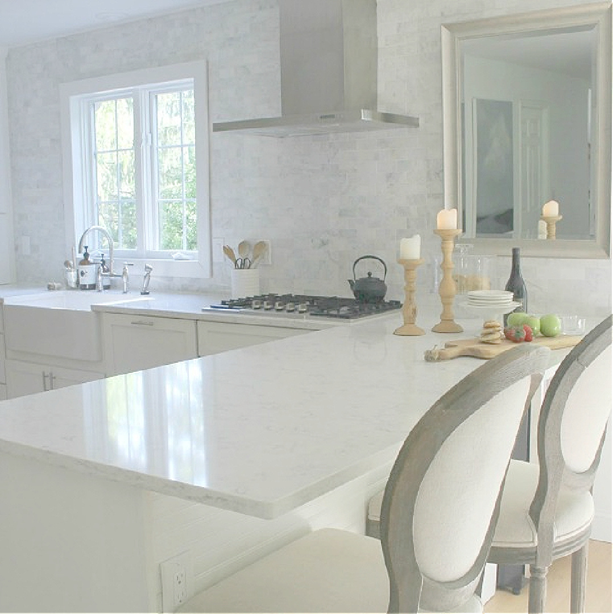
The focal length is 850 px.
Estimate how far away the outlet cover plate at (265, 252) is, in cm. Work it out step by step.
Edges: (264, 240), (265, 264)
Real span ≈ 13.4 cm
Span in the image = √((265 − 264)² + (264 − 240)²) = 24 px
Depth = focal length × real span ÷ span in the image = 850 × 13.4 ÷ 24 = 474.6 cm
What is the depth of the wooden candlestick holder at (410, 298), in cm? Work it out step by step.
Edges: (409, 259), (408, 336)
Real span ≈ 27.6 cm
Span in the image = √((409 − 408)² + (336 − 259)²) = 77 px
Depth = focal length × real span ÷ span in the image = 850 × 27.6 ÷ 77 = 304.7 cm
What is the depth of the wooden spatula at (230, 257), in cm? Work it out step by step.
Edges: (223, 245), (236, 262)
Real span ≈ 11.5 cm
Span in the image = √((236 − 223)² + (262 − 245)²) = 21 px
Depth = focal length × real span ÷ span in the image = 850 × 11.5 ÷ 21 = 465.5 cm
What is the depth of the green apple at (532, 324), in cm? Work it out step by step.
Edges: (534, 315), (535, 337)
Real span ≈ 7.3 cm
Span in the image = √((535 − 534)² + (337 − 315)²) = 22 px
Depth = focal length × real span ÷ span in the image = 850 × 7.3 ÷ 22 = 282.0 cm
